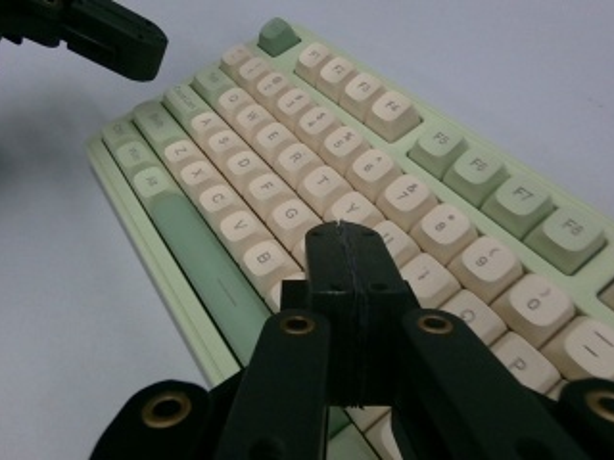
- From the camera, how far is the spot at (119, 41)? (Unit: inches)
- 7.2 in
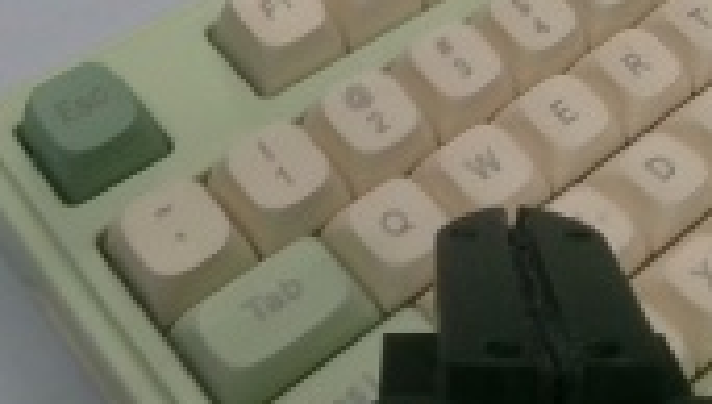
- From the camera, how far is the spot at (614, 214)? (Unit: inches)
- 5.7 in
